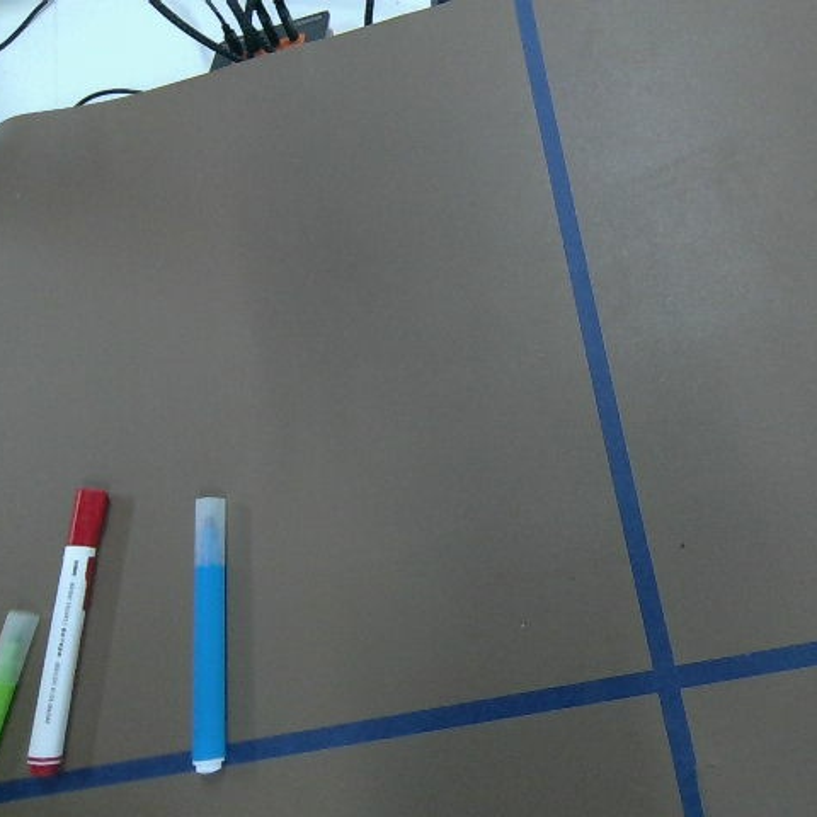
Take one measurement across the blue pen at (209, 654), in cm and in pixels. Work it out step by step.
Real size ≈ 13.5 cm
Edge pixels: (209, 497), (209, 773)
Size in pixels = 773 − 497 = 276 px
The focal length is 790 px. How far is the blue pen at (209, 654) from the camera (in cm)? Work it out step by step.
Depth = focal length × real size ÷ size in pixels = 790 × 13.5 ÷ 276 = 38.6 cm
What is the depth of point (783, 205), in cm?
40.9
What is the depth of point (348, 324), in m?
0.436
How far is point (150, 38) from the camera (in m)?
0.650
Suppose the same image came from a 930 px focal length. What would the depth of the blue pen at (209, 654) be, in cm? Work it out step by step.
Depth = focal length × real size ÷ size in pixels = 930 × 13.5 ÷ 276 = 45.5 cm
